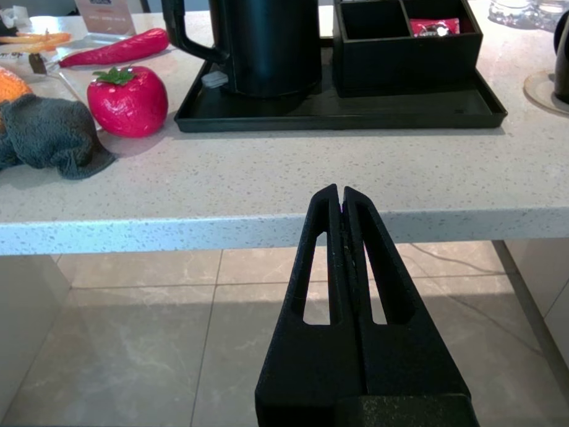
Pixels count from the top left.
Q1. Which is nearer to us in this shot, pixel (503, 132) or pixel (164, 341)?
A1. Pixel (503, 132)

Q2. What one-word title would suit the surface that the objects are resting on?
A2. Countertop

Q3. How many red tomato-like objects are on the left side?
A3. There is one red tomato-like object.

Q4. Does pixel (197, 194) lie farther from the camera than the kettle seen at (268, 43)? Reply YES or NO.
A4. NO

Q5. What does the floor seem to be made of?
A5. The floor seems to be made of large, smooth tiles.

